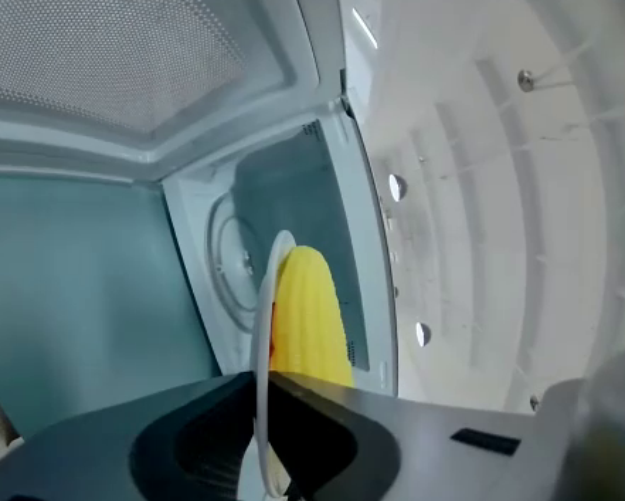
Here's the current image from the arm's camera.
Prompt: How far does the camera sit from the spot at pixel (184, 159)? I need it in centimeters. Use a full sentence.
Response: In camera coordinates, the spot at pixel (184, 159) has a depth of 20.4 cm.

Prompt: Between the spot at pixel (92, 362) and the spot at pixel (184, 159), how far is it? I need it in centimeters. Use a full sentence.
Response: The direct distance between the spot at pixel (184, 159) and the spot at pixel (92, 362) works out to 22.7 cm.

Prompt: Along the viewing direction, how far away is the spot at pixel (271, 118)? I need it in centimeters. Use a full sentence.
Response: The spot at pixel (271, 118) lies at roughly 18.9 cm from the camera.

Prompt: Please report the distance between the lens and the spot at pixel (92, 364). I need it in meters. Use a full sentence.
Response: Along the camera's viewing axis, the spot at pixel (92, 364) is 0.105 m out.

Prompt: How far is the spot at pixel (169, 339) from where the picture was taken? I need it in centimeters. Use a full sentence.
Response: The z-distance from the camera to the spot at pixel (169, 339) is 20.0 cm.

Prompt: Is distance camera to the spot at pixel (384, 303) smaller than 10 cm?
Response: no

